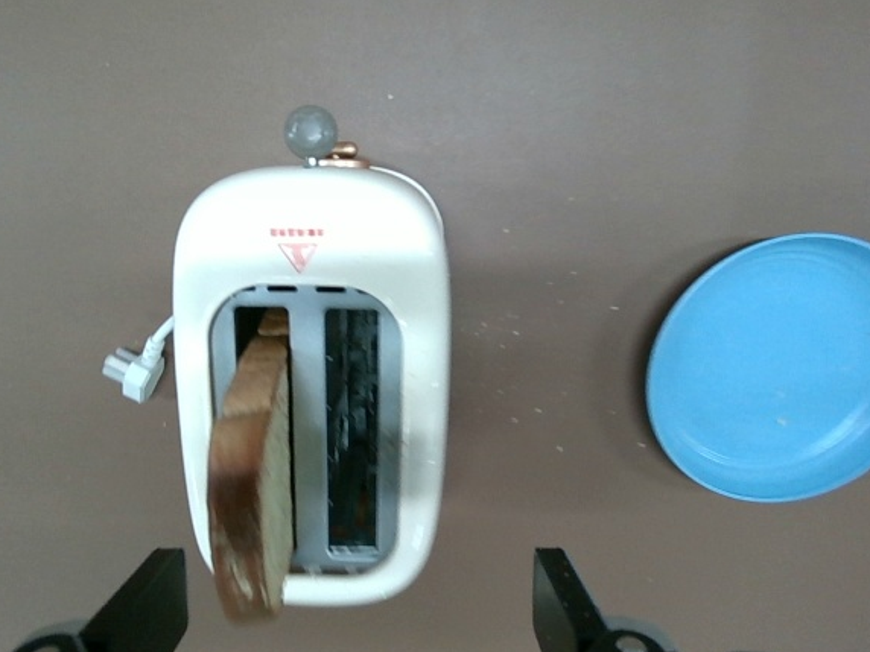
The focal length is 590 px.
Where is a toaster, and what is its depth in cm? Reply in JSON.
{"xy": [330, 239], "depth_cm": 25.6}
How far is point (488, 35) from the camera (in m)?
0.38
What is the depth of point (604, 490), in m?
0.46
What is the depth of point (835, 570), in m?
0.47
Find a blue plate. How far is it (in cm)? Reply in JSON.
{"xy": [764, 373], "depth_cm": 42.9}
